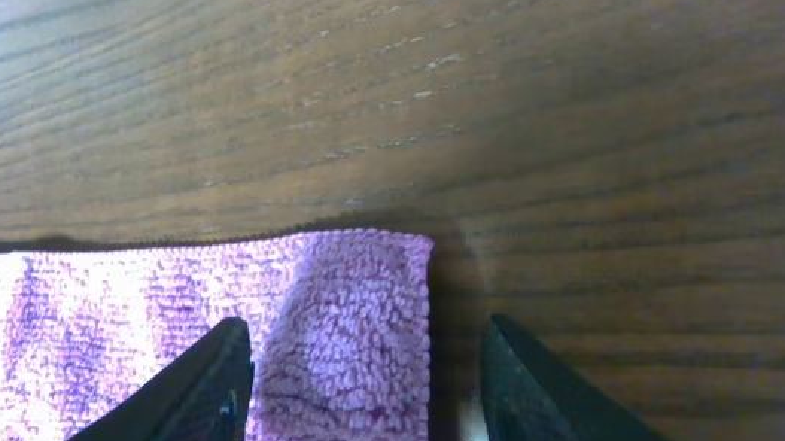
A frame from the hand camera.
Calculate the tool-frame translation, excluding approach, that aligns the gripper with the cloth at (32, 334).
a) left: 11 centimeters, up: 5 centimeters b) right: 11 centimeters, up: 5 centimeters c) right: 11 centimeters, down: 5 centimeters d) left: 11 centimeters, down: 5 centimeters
d
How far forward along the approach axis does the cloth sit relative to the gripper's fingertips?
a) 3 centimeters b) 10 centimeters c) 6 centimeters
c
